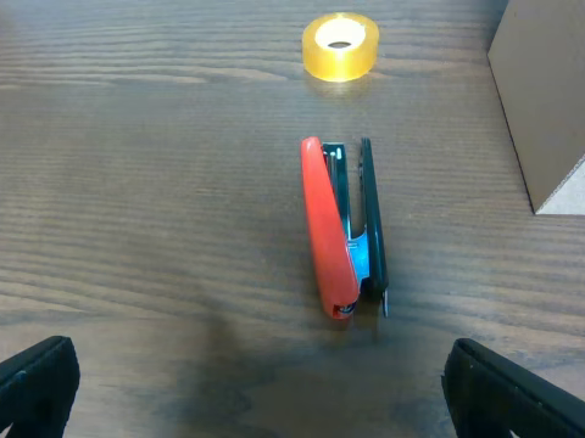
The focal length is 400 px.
Gripper-to-tape roll @ (343, 34) alignment offset, please. (in meters)
Answer: Right: 0.060 m, up: 0.067 m.
What is the distance that the fingertips are from the stapler @ (350, 269)? (in meters)
Answer: 0.093 m.
